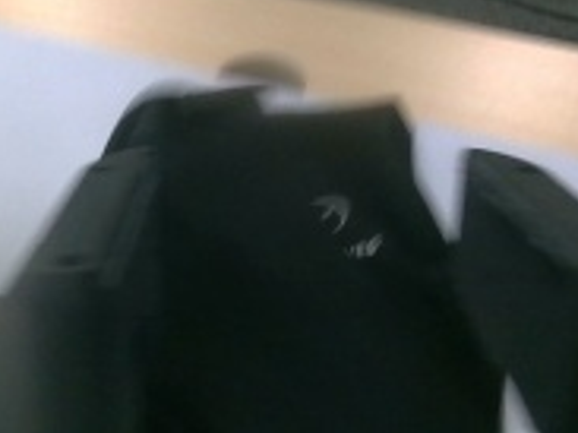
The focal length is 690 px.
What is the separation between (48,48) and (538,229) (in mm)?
318

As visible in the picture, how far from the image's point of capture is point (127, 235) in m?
0.079

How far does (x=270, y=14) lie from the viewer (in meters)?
0.397

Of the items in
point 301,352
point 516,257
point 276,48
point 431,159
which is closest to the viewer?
point 516,257

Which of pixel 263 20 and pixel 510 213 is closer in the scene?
pixel 510 213

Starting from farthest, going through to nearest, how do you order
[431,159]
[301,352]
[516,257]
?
[431,159] → [301,352] → [516,257]

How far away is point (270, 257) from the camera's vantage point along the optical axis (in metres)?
0.265

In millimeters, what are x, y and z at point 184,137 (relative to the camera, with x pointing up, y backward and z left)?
(34, -292, 45)

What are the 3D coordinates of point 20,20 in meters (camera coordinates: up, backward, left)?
(0.116, -0.388, 0.159)

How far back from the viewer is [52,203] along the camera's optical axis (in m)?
0.288

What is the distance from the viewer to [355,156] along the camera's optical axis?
289 mm

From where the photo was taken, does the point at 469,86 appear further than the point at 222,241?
Yes

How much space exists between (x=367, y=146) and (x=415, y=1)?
4.046 feet

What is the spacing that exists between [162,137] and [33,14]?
165 millimetres

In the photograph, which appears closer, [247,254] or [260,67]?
[247,254]

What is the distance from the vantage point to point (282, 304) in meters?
0.255

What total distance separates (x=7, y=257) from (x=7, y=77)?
109 millimetres

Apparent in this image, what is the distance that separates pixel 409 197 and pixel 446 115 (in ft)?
0.293

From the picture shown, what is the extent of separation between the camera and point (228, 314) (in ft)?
0.828

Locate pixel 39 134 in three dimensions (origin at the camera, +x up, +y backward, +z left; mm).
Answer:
(38, -311, 116)

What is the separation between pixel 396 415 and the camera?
0.236 metres

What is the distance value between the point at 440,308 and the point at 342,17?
206mm

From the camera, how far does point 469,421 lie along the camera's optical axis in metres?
0.235
